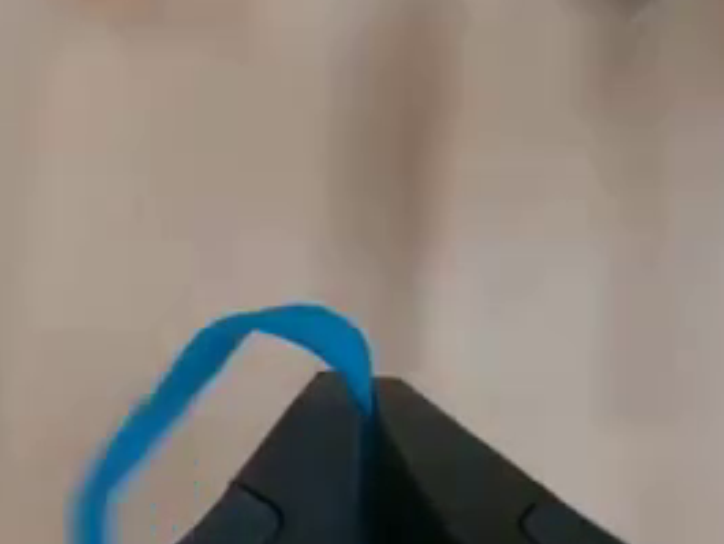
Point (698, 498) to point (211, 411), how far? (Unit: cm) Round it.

11cm

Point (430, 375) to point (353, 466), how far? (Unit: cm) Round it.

12cm

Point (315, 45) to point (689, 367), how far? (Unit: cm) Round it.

11cm

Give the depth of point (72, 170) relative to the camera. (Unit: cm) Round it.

19cm

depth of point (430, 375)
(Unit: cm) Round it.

20cm

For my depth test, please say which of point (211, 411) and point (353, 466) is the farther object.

Point (211, 411)

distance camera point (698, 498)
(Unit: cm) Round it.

20cm

